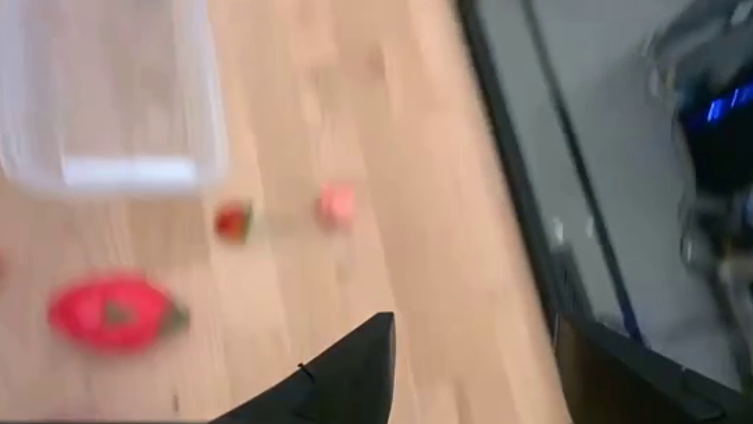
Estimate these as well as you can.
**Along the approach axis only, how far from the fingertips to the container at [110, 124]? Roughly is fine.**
around 25 cm

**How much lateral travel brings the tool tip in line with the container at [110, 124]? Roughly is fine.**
left by 25 cm

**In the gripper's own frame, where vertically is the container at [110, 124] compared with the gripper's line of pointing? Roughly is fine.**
up by 3 cm

